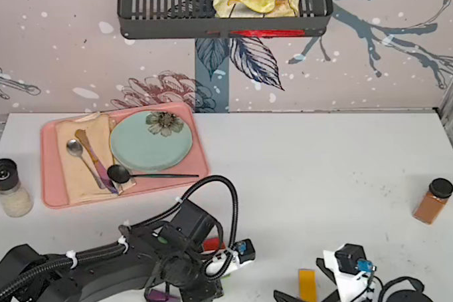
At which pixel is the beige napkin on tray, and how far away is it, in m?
(82, 188), 1.078 m
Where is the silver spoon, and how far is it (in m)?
(75, 146), 1.145 m
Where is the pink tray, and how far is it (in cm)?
(104, 151), 113.8 cm
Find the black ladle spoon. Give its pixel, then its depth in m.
(117, 174), 1.088 m
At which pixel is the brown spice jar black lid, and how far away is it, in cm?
(427, 210), 99.1 cm
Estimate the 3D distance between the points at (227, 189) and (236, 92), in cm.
47.9
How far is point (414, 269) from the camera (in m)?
0.965
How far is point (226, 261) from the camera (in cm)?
78.6
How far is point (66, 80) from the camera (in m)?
1.190
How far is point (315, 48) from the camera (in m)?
1.143
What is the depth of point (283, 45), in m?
1.133
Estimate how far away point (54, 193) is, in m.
1.072
